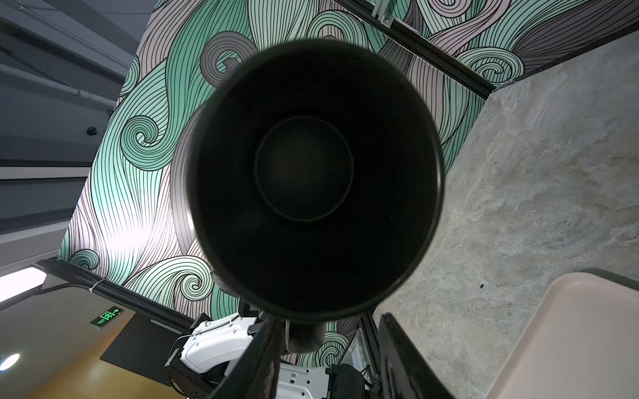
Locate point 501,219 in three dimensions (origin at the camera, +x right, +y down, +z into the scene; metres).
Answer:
(0.325, 0.042, 0.423)

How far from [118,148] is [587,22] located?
3.686 ft

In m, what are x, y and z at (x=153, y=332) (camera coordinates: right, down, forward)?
(-0.594, 0.433, 0.759)

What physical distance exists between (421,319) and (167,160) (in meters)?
0.790

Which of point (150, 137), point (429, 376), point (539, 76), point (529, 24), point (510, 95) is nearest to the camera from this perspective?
point (429, 376)

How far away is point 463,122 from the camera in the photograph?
704mm

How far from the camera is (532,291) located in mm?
322

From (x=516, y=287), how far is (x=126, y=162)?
96.3cm

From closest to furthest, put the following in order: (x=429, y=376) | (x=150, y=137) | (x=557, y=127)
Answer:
(x=429, y=376) → (x=557, y=127) → (x=150, y=137)

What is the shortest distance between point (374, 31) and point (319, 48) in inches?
29.15

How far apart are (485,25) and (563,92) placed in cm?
22.8

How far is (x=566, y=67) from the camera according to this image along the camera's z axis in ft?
1.445

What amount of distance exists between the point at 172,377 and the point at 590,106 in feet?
2.737

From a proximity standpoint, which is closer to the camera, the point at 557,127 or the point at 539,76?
the point at 557,127

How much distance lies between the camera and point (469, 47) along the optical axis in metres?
0.591

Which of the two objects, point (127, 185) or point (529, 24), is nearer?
point (529, 24)

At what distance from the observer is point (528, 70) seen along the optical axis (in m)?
0.560

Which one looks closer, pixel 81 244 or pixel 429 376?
pixel 429 376

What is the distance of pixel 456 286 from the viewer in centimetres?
45.0

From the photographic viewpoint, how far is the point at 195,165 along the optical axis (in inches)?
2.39

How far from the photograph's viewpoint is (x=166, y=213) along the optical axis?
0.684m

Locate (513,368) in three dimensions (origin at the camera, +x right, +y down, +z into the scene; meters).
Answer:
(0.244, 0.214, 0.297)

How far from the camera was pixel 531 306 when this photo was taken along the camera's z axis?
1.030 ft
